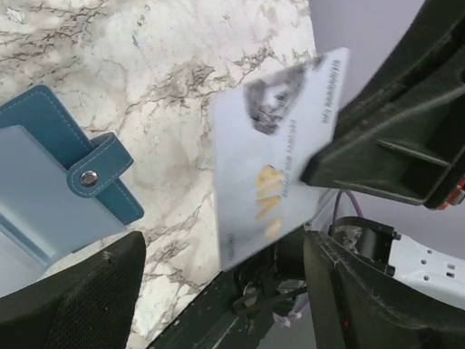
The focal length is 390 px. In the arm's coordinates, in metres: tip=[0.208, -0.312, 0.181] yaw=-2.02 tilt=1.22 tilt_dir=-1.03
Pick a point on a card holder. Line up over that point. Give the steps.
Card holder: at (8, 196)
Where the gripper would land: (9, 224)
Offset right in the image ≈ -0.002 m
Offset up in the image ≈ 0.017 m
Image right, in the arm's axes = (cos(yaw), sin(yaw)) = (cos(-2.02), sin(-2.02)) = (-0.434, -0.901)
Image up, in the arm's axes = (-sin(yaw), cos(yaw)) = (0.901, -0.434)
Move = offset right × image right + offset up × image up = -0.002 × (-0.434, -0.901) + 0.017 × (0.901, -0.434) = (0.016, -0.006) m
Goal = tip + move = (0.208, -0.312) + (0.016, -0.006) = (0.224, -0.318) m
Distance to move = √(0.016² + (-0.006)²) = 0.017 m
Lined up to begin with (within 0.02 m)? 0.017 < 0.02, so yes
